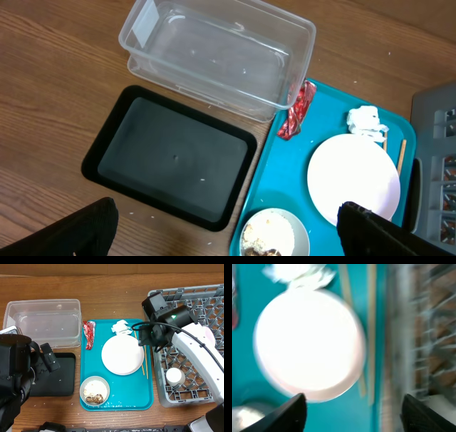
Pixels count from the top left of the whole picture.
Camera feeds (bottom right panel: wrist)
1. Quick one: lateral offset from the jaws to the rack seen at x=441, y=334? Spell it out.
Thirteen centimetres to the right.
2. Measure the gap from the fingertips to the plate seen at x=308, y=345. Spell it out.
Nineteen centimetres.
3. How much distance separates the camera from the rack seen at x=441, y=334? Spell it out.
Twenty-three centimetres.
